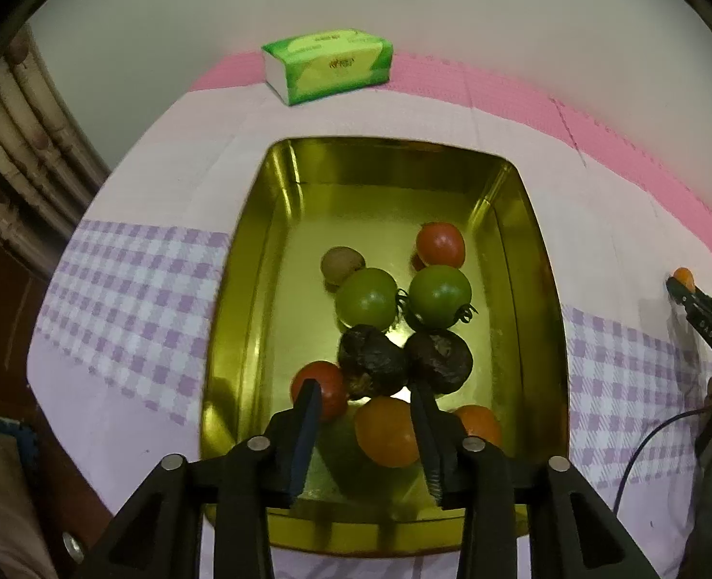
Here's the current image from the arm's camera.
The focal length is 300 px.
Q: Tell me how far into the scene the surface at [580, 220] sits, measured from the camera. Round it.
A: 22 cm
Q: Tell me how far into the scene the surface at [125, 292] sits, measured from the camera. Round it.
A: 19 cm
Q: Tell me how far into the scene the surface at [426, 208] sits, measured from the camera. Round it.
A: 21 cm
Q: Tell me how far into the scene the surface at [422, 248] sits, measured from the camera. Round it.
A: 18 cm
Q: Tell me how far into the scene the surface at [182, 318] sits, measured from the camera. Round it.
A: 18 cm
